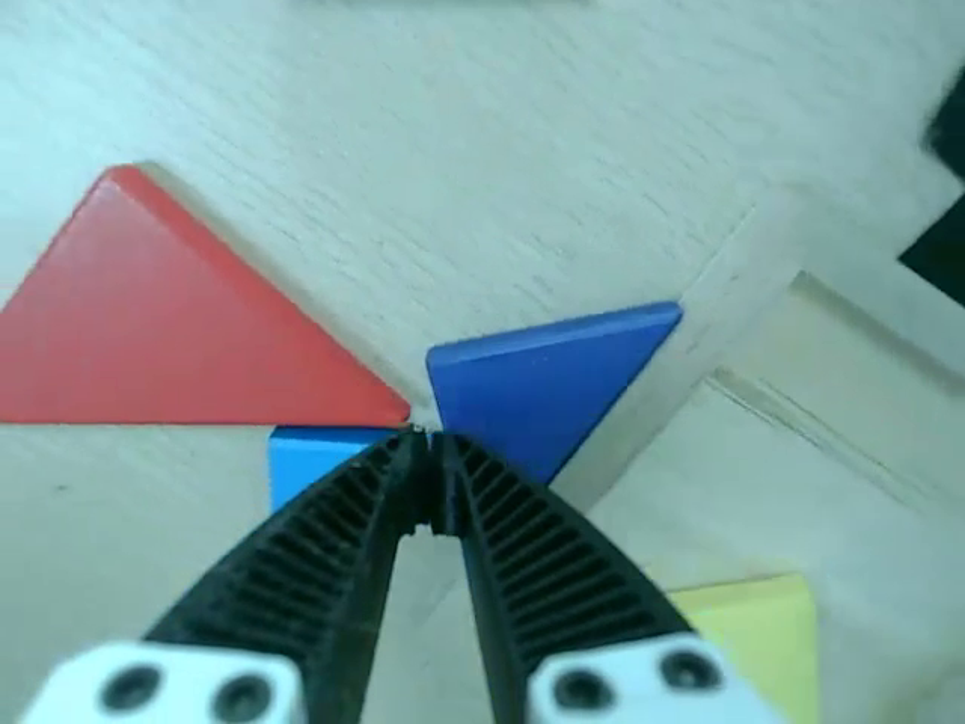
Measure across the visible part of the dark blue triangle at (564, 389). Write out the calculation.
Real size ≈ 2.7 cm
Opposite edges: (551, 323), (576, 449)
Apparent size = √((576 - 551)² + (449 - 323)²) = 128 px
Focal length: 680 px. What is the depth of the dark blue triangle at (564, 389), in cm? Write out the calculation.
Distance = focal length · real size / apparent size = 680 · 2.7 / 128 = 14.3 cm
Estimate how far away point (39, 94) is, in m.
0.125
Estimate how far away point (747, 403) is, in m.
0.139
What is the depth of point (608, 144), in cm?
12.5
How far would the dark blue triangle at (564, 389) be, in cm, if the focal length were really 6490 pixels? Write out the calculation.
Distance = focal length · real size / apparent size = 6490 · 2.7 / 128 = 136.9 cm
